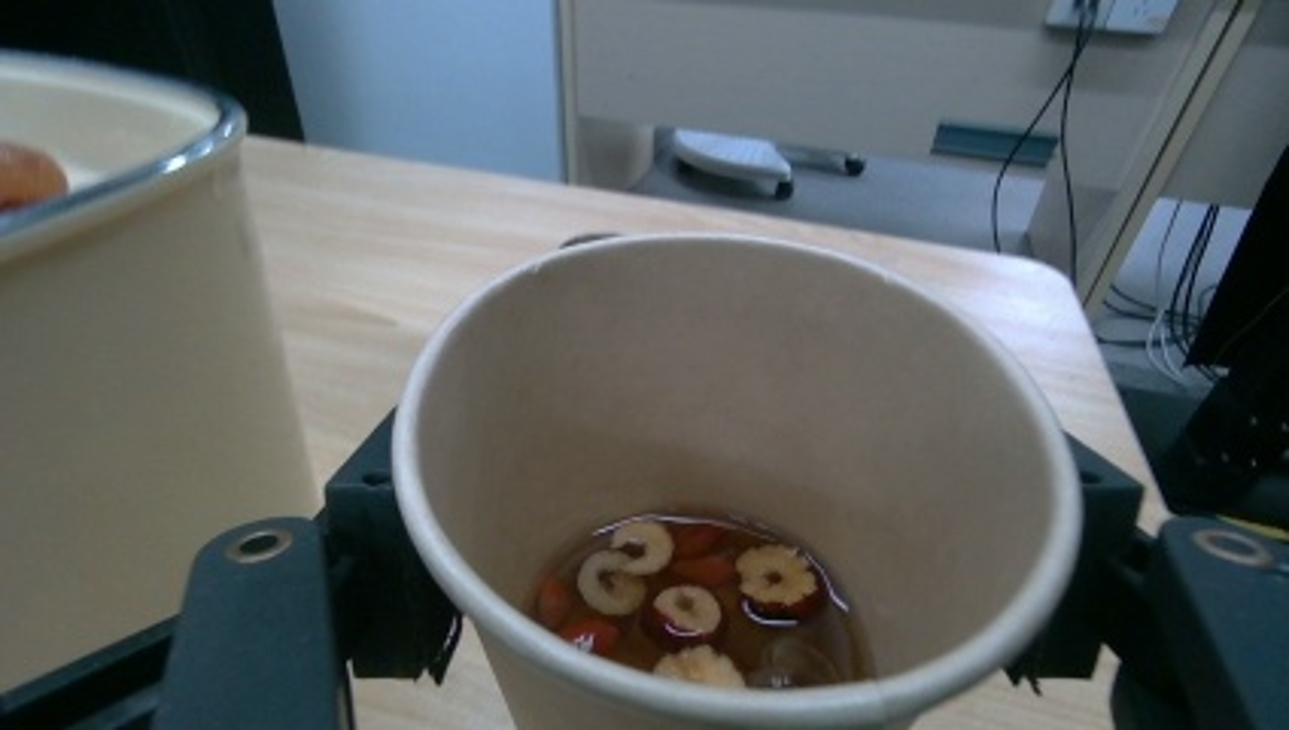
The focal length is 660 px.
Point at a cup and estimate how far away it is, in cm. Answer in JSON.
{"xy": [731, 503], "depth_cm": 13.3}
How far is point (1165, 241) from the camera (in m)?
1.402
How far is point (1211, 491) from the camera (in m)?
1.090
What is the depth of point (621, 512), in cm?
13.1
